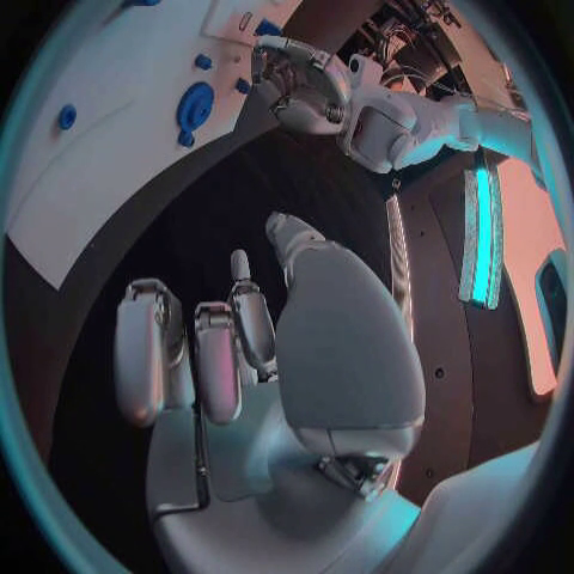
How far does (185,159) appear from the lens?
0.748 feet

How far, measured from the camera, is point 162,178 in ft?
0.652

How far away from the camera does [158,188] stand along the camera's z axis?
0.673ft

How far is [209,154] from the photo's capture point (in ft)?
0.979

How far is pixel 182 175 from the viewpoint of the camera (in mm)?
251

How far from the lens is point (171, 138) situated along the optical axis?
0.508 feet

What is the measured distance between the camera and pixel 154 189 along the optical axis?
198mm

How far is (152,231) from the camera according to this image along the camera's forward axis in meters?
0.255

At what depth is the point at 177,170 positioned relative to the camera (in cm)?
22.6

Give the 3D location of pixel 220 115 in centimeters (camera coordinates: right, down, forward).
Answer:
(-11.3, -25.1, 21.5)

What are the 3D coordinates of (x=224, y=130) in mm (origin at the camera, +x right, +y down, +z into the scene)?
(-122, -262, 262)

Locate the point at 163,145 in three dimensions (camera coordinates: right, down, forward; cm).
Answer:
(-16.3, -15.6, 15.0)
